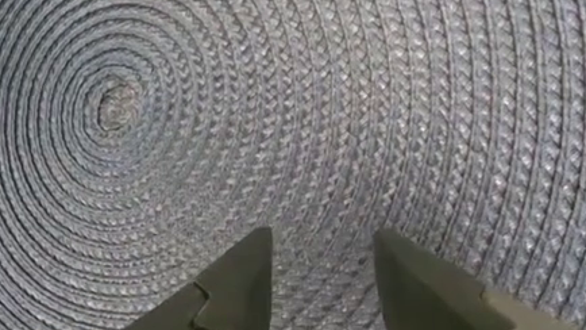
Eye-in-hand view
- Give me the difference in range between point (132, 42) and point (467, 121), the first being farther. (in cm)
- 3.2 cm.
- Compute the depth of point (358, 298) in camera coordinates. (in cm)
- It's 11.7 cm away.
- From the camera, how far is point (430, 15) (cm)?
- It's roughly 11.8 cm from the lens.
- Checking: how far is point (430, 15) from point (358, 298) (cm)?
- It comes to 7.8 cm.
- Estimate the distance between the camera and point (397, 127). (in cm)
- Roughly 11.8 cm from the viewpoint.
- Find the depth of point (176, 272). (in cm)
- 13.4 cm.
- What's the z-distance of point (282, 54) from the camera (cm)?
- I'd say 13.0 cm.
